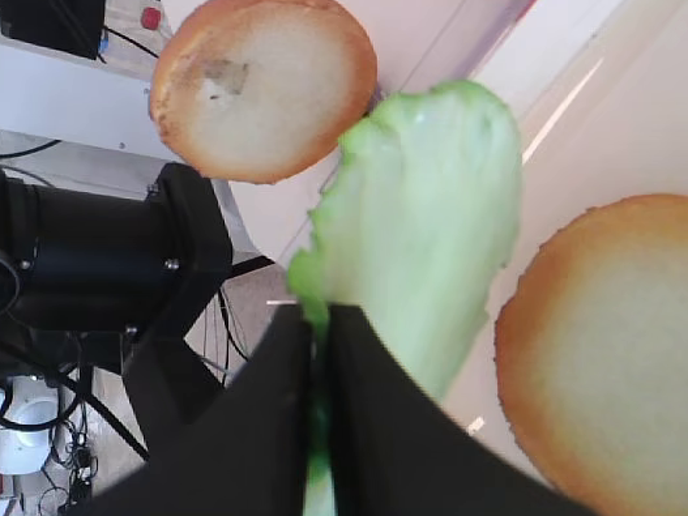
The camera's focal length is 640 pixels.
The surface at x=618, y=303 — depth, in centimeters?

Approximately 18.5cm

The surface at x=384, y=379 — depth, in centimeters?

Approximately 9.1cm

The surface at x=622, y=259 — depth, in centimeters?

Approximately 18.5cm

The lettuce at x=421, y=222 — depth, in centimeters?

Approximately 14.6cm

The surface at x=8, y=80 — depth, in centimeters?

Approximately 84.1cm

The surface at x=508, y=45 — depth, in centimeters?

Approximately 21.2cm

